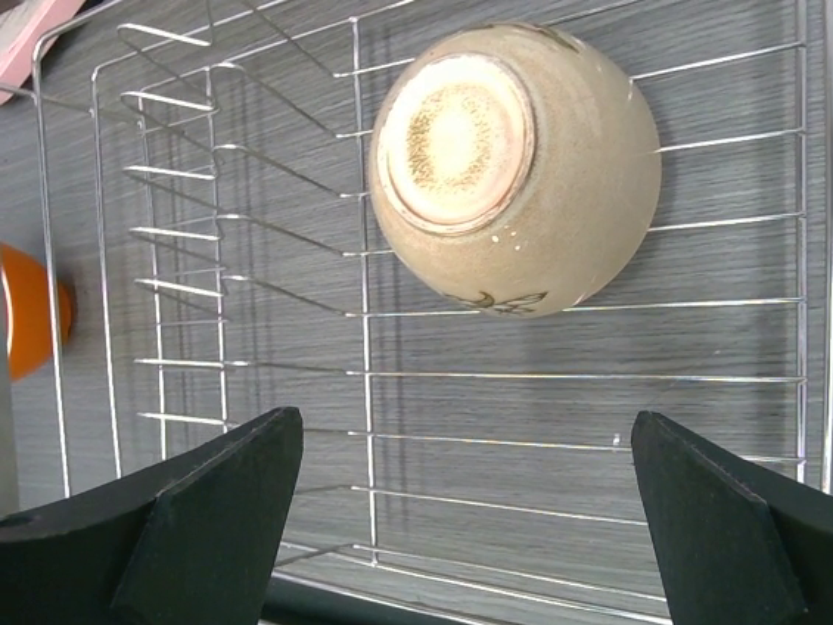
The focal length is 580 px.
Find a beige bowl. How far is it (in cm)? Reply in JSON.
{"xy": [516, 161], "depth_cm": 18.2}
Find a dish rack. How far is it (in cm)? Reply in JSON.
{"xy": [466, 494], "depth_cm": 30.3}
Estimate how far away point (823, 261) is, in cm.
22.3
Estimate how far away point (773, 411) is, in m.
0.235
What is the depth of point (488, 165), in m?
0.188
